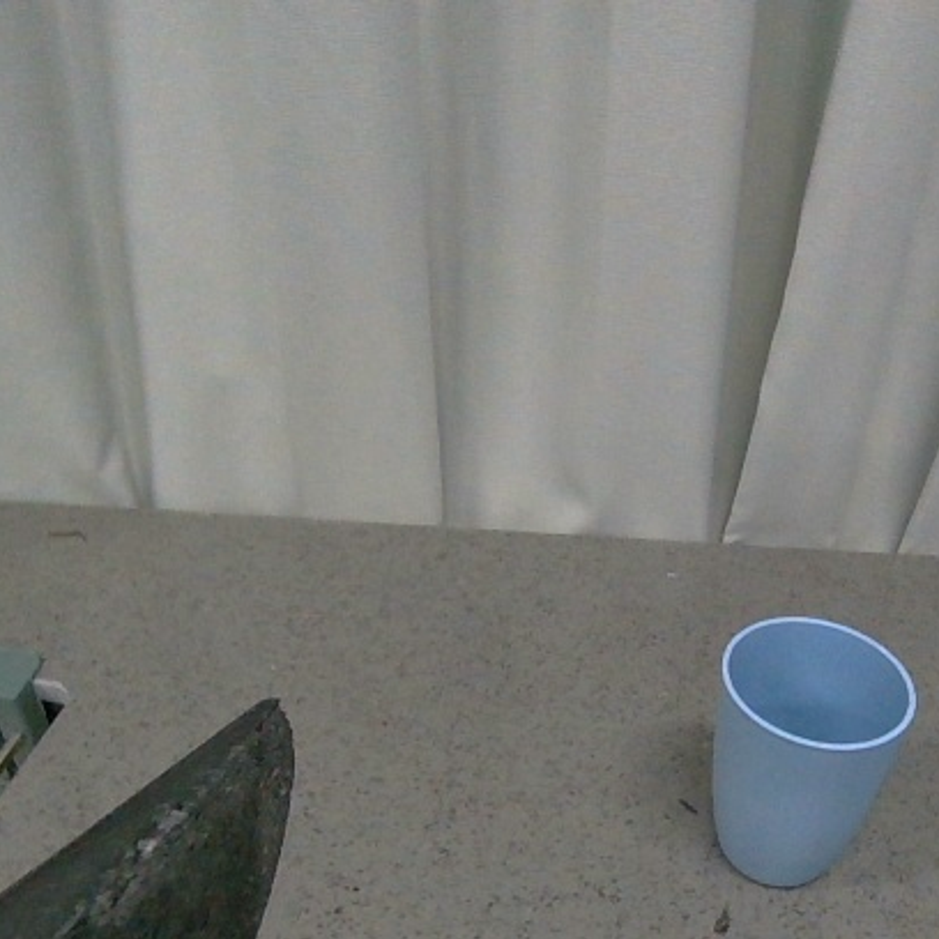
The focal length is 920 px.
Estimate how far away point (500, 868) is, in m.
0.41
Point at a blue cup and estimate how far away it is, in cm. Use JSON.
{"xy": [813, 746], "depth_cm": 33.7}
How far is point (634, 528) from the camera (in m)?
0.65
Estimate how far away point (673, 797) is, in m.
0.45
